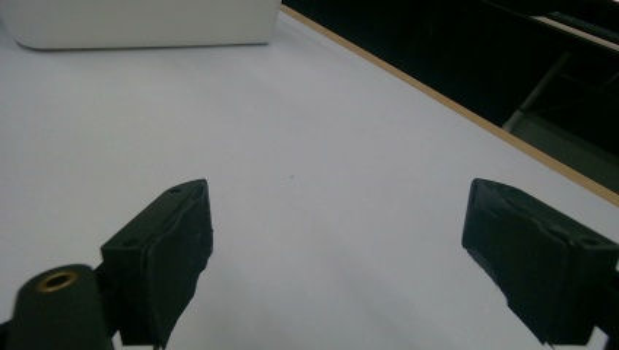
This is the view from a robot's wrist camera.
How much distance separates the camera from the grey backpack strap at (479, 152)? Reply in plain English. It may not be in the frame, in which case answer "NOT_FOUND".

NOT_FOUND

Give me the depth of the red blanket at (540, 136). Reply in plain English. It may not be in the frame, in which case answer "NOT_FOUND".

NOT_FOUND

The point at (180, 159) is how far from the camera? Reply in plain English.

Maybe 0.218 m.

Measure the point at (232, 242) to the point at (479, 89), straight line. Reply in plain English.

About 1.922 m, straight-line.

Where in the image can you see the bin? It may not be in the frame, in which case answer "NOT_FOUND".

(137, 22)

